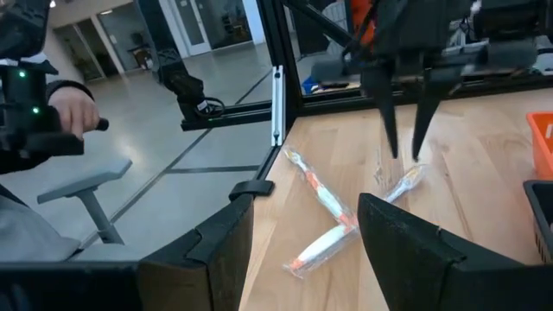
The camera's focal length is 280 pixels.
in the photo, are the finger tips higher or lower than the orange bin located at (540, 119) The finger tips are lower in the photo.
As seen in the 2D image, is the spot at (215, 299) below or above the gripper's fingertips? The spot at (215, 299) appears below the gripper's fingertips in the 2D image.
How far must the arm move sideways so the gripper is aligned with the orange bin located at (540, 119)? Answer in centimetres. Probably 25 centimetres to the right.
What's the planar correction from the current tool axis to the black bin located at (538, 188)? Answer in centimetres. Move 18 centimetres to the right and 4 centimetres down.
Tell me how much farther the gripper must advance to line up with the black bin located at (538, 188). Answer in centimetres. Around 9 centimetres forward.
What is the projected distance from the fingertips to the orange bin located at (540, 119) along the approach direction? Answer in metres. Close to 0.17 metres.
